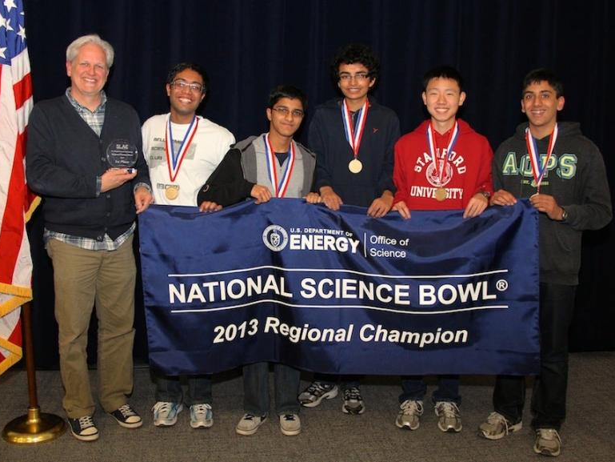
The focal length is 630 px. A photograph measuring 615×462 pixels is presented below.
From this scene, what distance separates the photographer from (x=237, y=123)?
15.1 feet

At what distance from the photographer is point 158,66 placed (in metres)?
4.45

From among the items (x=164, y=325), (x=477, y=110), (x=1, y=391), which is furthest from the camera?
(x=477, y=110)

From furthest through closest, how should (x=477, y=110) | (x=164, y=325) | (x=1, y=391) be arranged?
(x=477, y=110) → (x=1, y=391) → (x=164, y=325)

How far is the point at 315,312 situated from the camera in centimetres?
329

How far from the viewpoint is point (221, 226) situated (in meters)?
3.25

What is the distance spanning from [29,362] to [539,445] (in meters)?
2.74

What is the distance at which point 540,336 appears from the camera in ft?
10.9

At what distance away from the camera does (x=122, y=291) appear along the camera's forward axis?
3458 millimetres

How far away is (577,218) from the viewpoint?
3.18m

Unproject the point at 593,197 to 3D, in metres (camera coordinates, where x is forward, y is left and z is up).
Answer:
(3.23, -1.46, 0.17)

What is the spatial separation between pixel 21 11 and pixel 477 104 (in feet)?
10.8

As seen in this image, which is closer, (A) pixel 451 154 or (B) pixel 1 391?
(A) pixel 451 154

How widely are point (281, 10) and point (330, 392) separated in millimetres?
2674

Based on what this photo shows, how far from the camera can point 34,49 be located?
4.27 m

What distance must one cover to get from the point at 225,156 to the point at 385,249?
0.99 m

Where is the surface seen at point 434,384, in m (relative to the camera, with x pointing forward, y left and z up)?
(4.33, -0.87, -1.06)

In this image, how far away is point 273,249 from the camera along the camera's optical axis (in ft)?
10.8

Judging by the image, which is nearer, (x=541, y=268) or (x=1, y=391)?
(x=541, y=268)

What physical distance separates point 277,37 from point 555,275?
2547 millimetres

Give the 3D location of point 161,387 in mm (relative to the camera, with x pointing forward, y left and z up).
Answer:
(3593, 838, -893)

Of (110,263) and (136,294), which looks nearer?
(110,263)

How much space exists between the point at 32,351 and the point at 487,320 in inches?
96.0
